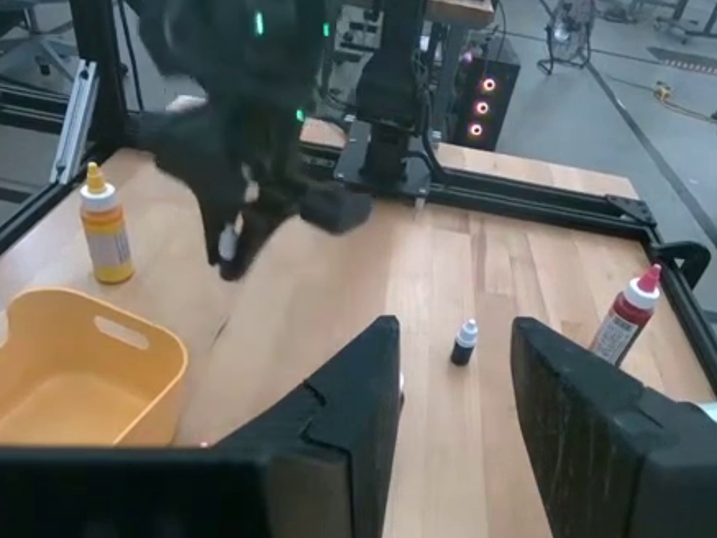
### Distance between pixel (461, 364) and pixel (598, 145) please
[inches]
Estimated: 122.0 in.

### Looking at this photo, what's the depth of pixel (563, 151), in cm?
Looks like 298.6 cm.

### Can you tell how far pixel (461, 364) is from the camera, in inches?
Roughly 19.4 in from the viewpoint.

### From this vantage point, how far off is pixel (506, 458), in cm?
Estimated at 41.7 cm.

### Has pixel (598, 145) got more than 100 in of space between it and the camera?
Yes

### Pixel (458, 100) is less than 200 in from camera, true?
Yes

